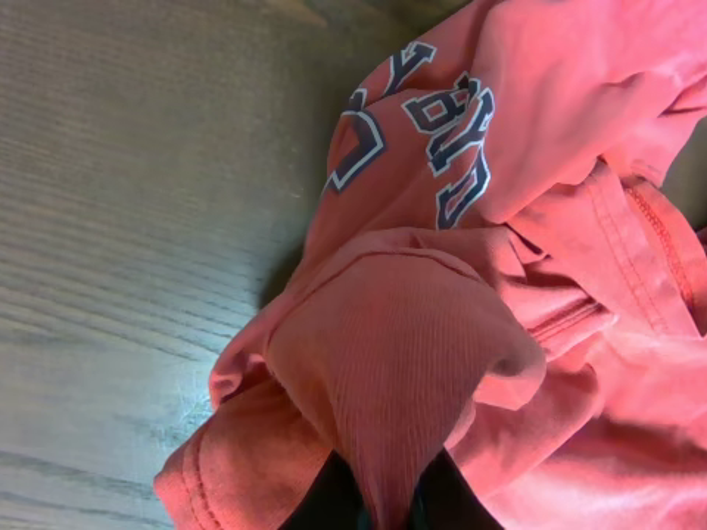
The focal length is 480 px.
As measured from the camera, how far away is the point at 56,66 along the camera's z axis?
0.24 metres

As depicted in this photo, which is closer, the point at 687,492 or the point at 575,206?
the point at 575,206

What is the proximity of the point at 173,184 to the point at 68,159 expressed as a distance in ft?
0.16

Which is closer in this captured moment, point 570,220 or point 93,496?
point 570,220

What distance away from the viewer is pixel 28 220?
24.3 centimetres

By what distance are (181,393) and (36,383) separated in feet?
0.23

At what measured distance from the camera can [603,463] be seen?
0.871 ft

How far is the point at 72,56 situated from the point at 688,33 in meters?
0.30

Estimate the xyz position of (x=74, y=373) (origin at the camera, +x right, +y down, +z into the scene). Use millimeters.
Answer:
(-139, 54, 249)

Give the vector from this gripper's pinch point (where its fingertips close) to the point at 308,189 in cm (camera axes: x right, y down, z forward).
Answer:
(-2.9, -7.3, 15.6)

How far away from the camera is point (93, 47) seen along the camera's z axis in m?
0.24

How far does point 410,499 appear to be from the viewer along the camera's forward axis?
0.07m

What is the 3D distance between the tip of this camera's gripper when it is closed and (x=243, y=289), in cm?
16.9

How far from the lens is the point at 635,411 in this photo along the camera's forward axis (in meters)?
0.28

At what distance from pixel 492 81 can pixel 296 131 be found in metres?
0.10

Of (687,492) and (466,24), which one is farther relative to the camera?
(687,492)

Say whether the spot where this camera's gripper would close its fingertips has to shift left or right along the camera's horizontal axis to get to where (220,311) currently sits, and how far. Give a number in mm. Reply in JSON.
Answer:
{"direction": "left", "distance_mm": 74}

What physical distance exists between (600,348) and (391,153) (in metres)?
0.17

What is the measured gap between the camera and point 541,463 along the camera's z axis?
262 mm

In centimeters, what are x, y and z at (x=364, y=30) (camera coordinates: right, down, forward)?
(0.6, -12.2, 24.7)

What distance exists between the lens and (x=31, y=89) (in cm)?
24.0

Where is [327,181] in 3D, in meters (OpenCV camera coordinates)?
(-0.012, -0.040, 0.233)

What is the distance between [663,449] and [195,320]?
280mm

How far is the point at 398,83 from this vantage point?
23.3 centimetres

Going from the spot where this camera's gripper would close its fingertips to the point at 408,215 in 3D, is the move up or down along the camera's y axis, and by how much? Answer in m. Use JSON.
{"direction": "up", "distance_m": 0.056}
